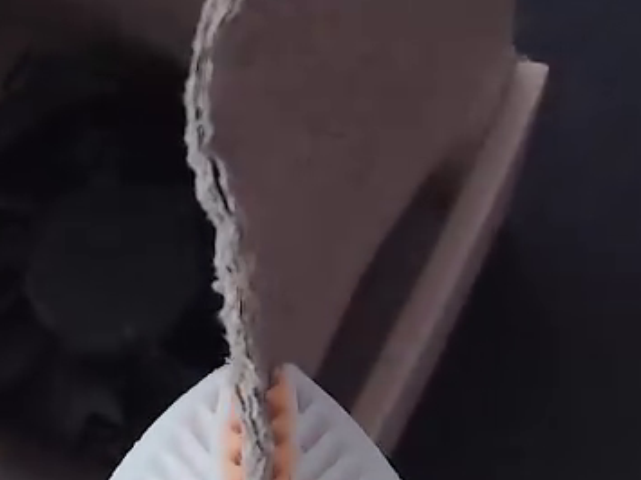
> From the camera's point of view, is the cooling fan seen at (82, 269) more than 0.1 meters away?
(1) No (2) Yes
(2)
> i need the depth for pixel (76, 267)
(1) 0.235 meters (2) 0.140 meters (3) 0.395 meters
(1)
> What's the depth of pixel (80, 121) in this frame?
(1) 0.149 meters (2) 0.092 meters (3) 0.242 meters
(3)
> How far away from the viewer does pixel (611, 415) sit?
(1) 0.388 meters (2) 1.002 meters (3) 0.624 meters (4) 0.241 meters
(4)
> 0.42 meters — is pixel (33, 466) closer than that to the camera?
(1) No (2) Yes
(2)
